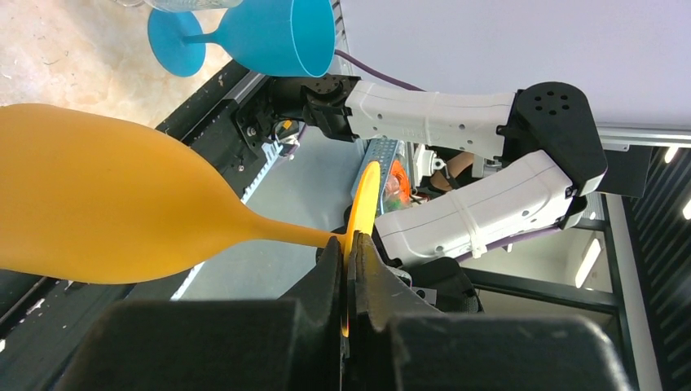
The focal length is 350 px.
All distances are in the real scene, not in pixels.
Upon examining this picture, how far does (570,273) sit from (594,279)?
0.237 metres

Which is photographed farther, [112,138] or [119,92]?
[119,92]

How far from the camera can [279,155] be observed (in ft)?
1.900

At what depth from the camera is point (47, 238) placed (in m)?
0.135

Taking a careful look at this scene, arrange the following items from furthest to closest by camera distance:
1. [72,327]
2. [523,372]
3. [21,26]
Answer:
[72,327] → [21,26] → [523,372]

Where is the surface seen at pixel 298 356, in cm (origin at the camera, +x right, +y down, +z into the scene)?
(-0.5, 1.7, 3.6)

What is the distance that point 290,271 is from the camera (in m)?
0.660

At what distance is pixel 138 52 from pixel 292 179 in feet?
1.081

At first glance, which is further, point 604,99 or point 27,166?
point 604,99

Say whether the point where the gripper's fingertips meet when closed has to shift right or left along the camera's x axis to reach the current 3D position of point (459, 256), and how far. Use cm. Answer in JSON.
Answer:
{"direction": "right", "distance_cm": 10.4}

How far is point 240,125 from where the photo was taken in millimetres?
470

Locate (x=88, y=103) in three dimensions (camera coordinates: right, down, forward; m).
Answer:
(-0.226, -0.080, 0.299)

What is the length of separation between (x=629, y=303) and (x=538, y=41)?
13.511ft

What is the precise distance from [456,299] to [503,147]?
0.618 ft

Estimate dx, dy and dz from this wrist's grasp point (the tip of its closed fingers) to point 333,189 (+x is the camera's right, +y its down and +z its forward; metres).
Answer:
(-0.040, -0.034, 0.660)

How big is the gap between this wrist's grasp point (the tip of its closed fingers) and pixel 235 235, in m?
0.050

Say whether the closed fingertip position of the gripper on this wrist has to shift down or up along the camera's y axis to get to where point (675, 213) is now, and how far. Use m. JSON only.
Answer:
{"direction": "down", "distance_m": 0.154}

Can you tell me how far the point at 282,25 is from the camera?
283mm

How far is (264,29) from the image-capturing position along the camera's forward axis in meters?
0.292

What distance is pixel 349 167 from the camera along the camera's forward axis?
2.895 feet

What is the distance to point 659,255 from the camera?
11.272ft

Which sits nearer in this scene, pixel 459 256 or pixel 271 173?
pixel 459 256

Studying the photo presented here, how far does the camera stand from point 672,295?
3.167 meters

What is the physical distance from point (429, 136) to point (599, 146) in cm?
17.3

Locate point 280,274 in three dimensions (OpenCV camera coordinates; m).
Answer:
(-0.126, 0.141, 0.627)

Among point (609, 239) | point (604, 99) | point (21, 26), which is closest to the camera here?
point (21, 26)

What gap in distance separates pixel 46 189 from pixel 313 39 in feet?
0.906
